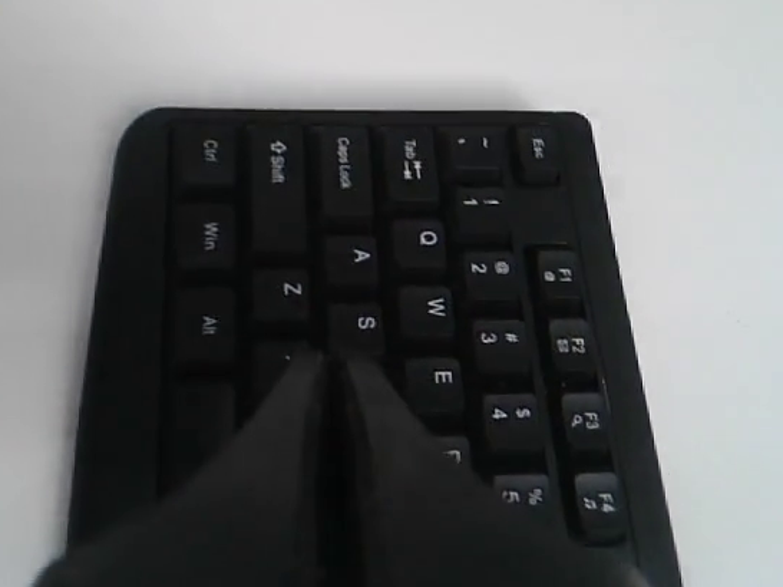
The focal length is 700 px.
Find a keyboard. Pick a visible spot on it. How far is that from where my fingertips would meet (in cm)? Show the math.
Where the fingertips would meet: pixel (332, 438), depth ≈ 12.0 cm
Keyboard: pixel (436, 246), depth ≈ 19.1 cm
Forward = object depth - fingertip depth = 19.1 - 12.0 = 7.1 cm
Right of the fingertips ≈ 2.9 cm
Down from the fingertips ≈ -3.2 cm
Distance = sqrt(forward^2 + right^2 + down^2) = sqrt(7.1^2 + 2.9^2 + (-3.2)^2) = 8.3 cm
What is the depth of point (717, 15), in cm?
26.0
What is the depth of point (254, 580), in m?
0.053
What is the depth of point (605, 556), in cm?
17.1
